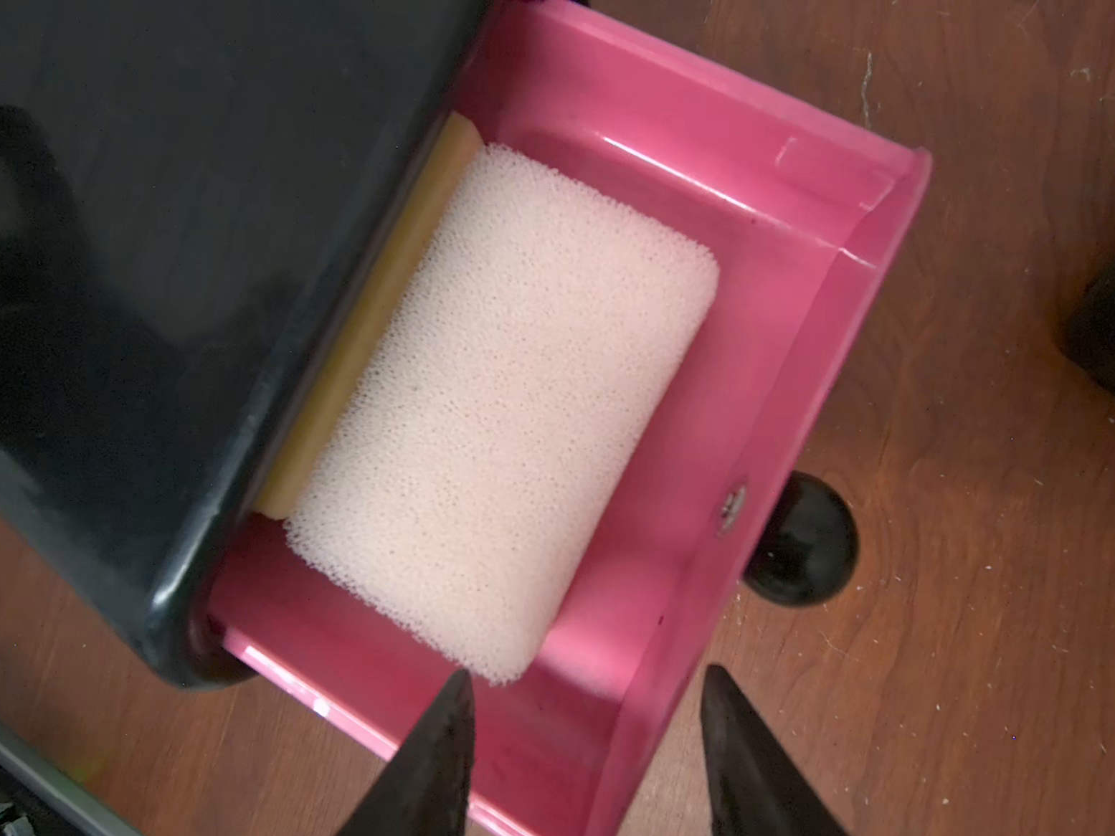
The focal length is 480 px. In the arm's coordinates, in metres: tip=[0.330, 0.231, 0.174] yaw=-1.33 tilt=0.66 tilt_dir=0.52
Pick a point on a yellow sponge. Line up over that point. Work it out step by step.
Yellow sponge: at (459, 141)
Where the gripper would land: (624, 641)
Error right in the picture ≈ -0.036 m
Error up in the picture ≈ 0.119 m
Picture right, in the arm's axes = (cos(yaw), sin(yaw)) = (cos(-1.33), sin(-1.33)) = (0.238, -0.971)
Picture up, in the arm's axes = (-sin(yaw), cos(yaw)) = (0.971, 0.238)
Move = error right × picture right + error up × picture up = -0.036 × (0.238, -0.971) + 0.119 × (0.971, 0.238) = (0.107, 0.063) m
New position = tip + move = (0.330, 0.231) + (0.107, 0.063) = (0.437, 0.294) m
Length of the move = √(0.107² + 0.063²) = 0.124 m
Already lined up (within 0.02 m)? 0.124 ≥ 0.02, so no
